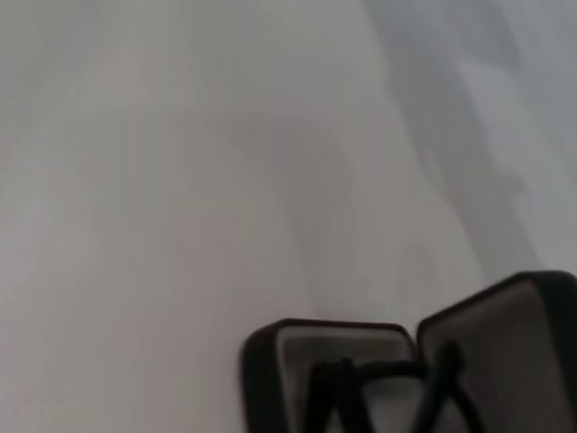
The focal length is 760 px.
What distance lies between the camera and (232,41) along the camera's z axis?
0.271 metres

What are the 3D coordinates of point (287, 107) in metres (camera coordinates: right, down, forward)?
(0.000, -0.040, 0.279)

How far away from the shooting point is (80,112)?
0.701ft

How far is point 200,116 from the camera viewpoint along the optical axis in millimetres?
246

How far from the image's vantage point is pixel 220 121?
0.827 feet

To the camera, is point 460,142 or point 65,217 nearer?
point 65,217

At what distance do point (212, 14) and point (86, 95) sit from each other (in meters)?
0.070

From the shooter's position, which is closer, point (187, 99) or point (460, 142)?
point (187, 99)

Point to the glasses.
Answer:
[360,427]

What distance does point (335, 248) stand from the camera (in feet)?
0.889

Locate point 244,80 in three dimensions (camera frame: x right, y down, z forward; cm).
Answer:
(-1.6, -4.8, 26.8)

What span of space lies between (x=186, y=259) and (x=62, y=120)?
0.173ft

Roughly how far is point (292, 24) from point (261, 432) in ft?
0.530

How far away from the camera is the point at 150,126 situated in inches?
9.06

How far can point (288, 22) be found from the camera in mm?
298

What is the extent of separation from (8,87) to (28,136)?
0.047 feet

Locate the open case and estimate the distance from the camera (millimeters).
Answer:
(265,395), 213 millimeters

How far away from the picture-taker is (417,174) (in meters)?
0.326
